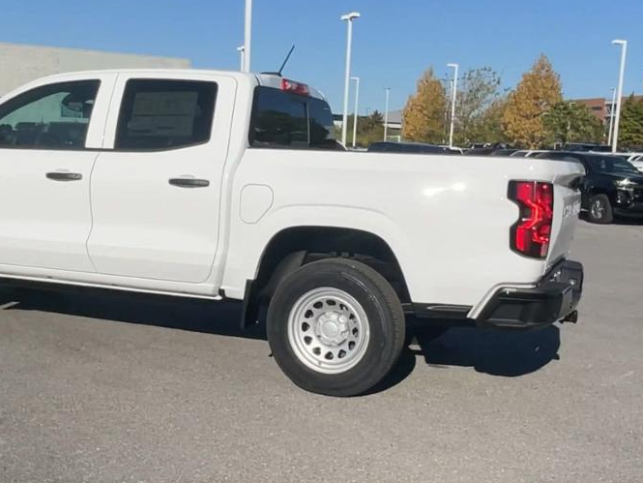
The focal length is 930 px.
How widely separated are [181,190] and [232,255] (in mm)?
541

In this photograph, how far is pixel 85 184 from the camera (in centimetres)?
619

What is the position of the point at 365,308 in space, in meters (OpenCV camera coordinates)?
(0.26, 0.40, 5.52)

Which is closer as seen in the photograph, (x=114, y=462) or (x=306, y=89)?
(x=114, y=462)

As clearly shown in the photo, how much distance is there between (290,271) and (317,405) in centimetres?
86

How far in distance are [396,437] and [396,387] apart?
1.02 meters

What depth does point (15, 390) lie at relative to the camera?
215 inches

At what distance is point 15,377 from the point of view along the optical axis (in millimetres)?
5714

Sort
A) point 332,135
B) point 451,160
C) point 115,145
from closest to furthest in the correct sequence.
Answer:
point 451,160
point 115,145
point 332,135

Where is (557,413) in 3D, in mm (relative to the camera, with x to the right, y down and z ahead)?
(1416, 1037, 5591)

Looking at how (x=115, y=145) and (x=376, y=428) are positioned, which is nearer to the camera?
(x=376, y=428)

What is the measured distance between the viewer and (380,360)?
5.50m

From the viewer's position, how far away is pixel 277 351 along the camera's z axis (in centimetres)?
578

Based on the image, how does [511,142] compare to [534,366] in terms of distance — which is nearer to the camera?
[534,366]

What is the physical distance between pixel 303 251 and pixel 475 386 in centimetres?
146

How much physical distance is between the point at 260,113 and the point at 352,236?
45.2 inches

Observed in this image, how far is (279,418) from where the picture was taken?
5209 mm

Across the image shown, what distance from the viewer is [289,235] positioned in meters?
5.79

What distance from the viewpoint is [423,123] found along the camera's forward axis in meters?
62.9

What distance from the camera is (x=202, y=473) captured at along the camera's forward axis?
4.31 metres

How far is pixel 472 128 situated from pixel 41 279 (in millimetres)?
56305

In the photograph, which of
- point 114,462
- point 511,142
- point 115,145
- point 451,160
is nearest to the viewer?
point 114,462

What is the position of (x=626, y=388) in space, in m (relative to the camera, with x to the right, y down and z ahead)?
(2.04, 0.99, 6.25)
